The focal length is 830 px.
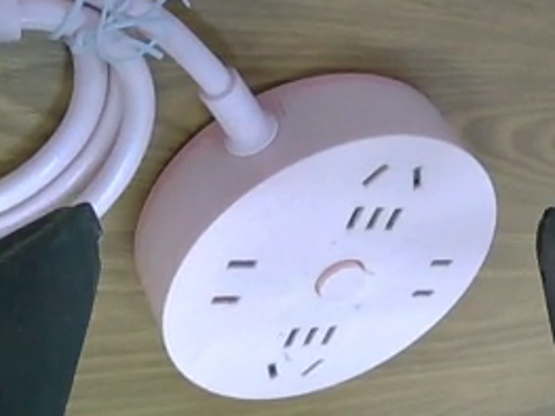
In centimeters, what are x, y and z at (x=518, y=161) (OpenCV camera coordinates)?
(8.2, -1.6, 27.5)

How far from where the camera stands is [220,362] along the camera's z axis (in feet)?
0.773

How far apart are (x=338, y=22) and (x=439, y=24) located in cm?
3.2

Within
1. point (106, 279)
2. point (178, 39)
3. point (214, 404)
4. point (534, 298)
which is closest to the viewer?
point (178, 39)

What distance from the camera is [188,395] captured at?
0.292 m

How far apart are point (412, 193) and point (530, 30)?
64 millimetres

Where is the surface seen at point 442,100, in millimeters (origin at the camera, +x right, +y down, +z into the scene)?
(49, -32, 241)

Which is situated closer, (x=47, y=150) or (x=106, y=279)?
(x=47, y=150)

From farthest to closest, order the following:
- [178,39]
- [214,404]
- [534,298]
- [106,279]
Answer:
[534,298]
[214,404]
[106,279]
[178,39]

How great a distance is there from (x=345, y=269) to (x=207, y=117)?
55 millimetres

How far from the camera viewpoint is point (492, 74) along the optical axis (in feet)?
0.794

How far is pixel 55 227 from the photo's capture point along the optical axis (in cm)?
13.9

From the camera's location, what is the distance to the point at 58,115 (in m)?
0.197

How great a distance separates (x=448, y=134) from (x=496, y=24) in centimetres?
4.0

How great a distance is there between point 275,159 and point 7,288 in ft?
0.297

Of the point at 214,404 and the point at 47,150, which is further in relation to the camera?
the point at 214,404

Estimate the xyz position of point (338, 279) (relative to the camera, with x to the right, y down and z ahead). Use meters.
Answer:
(0.017, 0.019, 0.229)

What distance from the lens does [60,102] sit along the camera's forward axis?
19.5 centimetres

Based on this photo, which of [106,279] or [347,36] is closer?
[347,36]

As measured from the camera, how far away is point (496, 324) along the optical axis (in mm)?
341

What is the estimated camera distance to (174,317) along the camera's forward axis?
8.51 inches

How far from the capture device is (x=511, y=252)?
1.017 feet

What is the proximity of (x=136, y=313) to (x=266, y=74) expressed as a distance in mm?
87
